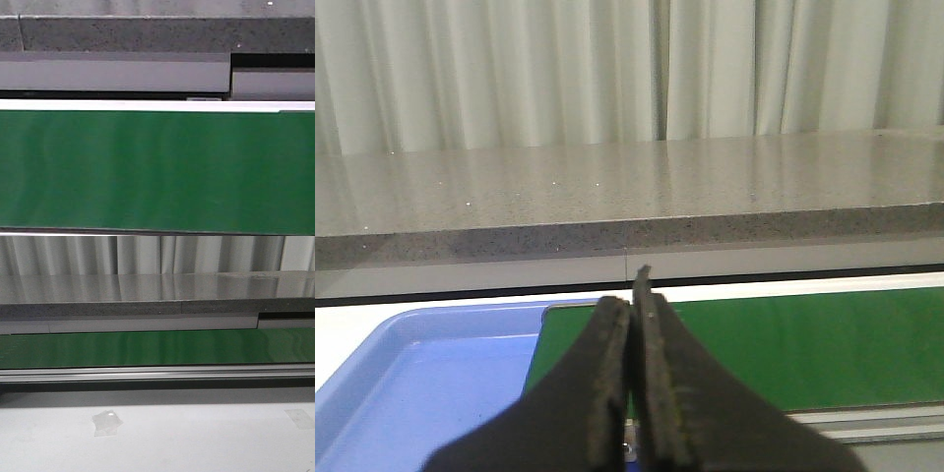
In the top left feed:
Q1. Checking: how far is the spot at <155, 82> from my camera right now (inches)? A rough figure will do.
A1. approx. 24 inches

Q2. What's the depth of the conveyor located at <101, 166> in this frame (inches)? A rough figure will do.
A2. approx. 14 inches

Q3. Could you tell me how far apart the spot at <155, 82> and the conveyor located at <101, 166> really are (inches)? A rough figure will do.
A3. approx. 11 inches

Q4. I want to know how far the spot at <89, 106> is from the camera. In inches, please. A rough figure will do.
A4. approx. 24 inches

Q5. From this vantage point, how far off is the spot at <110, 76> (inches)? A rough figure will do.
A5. approx. 24 inches

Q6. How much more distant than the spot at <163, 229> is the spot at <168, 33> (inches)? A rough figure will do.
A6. approx. 11 inches

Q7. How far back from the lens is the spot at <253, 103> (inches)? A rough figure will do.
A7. approx. 24 inches

